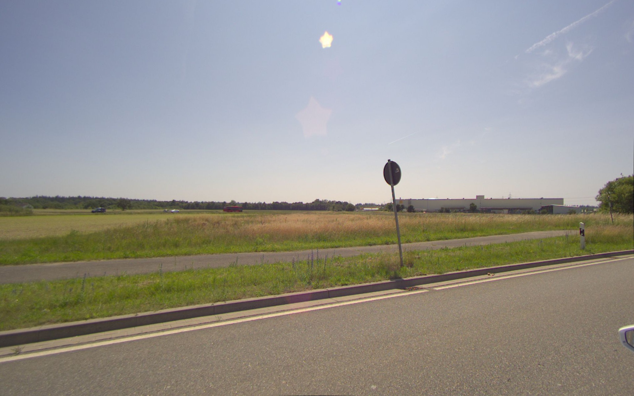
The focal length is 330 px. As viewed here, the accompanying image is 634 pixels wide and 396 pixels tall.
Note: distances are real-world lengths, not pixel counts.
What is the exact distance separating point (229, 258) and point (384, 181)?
15.8ft

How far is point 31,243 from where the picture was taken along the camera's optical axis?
32.7 ft

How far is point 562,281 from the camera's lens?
22.4 ft

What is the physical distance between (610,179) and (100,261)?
51423 mm

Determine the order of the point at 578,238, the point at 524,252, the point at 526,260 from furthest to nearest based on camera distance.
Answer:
the point at 578,238
the point at 524,252
the point at 526,260

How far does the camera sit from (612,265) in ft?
29.1

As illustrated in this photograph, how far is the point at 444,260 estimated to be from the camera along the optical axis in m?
8.33

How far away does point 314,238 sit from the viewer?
14.8 m

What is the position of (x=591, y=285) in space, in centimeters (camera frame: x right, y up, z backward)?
(532, -159, -636)

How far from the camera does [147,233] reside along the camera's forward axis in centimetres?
1420

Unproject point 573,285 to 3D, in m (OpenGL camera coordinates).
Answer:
(5.00, -1.61, -6.41)

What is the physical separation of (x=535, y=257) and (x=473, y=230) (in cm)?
1150

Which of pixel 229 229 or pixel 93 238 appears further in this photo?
pixel 229 229

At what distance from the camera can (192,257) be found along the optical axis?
9.41 meters

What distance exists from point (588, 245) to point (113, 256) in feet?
53.4

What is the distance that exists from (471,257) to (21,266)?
1137cm

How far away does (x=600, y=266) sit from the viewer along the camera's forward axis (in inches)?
339

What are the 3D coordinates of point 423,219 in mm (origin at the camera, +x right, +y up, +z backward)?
(7374, -1294, -23007)

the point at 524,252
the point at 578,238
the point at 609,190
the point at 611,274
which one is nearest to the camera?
the point at 611,274

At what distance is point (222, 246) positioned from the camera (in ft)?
37.7

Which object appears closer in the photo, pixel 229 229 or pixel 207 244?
pixel 207 244

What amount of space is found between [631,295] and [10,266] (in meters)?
12.8

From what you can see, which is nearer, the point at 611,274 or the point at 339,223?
the point at 611,274
